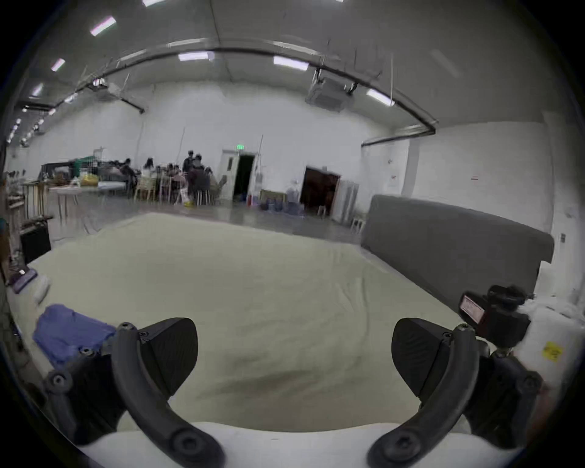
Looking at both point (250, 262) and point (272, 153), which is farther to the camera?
point (272, 153)

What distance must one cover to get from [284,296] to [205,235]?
0.733 meters

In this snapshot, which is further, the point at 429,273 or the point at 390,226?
the point at 390,226

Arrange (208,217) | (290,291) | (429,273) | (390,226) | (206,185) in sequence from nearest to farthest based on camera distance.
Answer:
1. (290,291)
2. (429,273)
3. (390,226)
4. (208,217)
5. (206,185)

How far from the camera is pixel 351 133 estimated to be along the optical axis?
6.968 m

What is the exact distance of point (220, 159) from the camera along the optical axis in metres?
6.248

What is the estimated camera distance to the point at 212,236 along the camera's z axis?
3.486ft

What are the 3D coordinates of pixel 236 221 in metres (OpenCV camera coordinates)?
(-1.447, -0.351, 4.350)

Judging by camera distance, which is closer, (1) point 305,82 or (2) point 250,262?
(2) point 250,262

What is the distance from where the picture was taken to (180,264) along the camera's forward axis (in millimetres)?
633

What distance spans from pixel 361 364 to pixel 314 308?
0.262 m

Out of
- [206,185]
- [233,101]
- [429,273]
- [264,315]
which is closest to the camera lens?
[264,315]

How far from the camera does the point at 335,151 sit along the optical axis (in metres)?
7.093

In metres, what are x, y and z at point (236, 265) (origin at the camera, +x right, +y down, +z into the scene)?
(-0.258, 0.142, 0.770)

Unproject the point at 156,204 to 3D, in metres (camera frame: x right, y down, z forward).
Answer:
(-3.915, -0.864, 3.964)

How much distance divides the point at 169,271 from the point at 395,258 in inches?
51.60

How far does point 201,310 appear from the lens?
0.425 meters

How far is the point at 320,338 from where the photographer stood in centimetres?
42.6

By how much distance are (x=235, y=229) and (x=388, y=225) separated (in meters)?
1.215

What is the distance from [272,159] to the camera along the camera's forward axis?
21.965ft

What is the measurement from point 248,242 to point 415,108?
7012 millimetres

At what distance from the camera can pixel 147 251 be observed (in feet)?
2.074

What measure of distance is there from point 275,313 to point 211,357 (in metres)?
0.249
